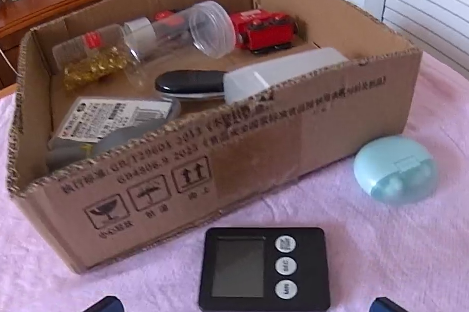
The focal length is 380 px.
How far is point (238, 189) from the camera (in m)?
0.225
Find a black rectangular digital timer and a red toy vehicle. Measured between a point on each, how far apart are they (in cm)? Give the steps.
Black rectangular digital timer: pixel (264, 271), depth ≈ 20.4 cm
Red toy vehicle: pixel (264, 30), depth ≈ 30.8 cm
Offset across the image ≈ 18.9 cm
Depth offset = 30.8 − 20.4 = 10.4 cm
Distance = √(offset across the image² + depth offset²) = √(18.9² + 10.4²) = 21.6 cm
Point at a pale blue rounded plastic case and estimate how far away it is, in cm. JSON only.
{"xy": [395, 171], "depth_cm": 22.7}
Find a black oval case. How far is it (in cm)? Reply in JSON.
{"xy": [190, 84], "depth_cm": 25.9}
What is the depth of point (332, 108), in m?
0.212
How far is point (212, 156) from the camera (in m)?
0.195
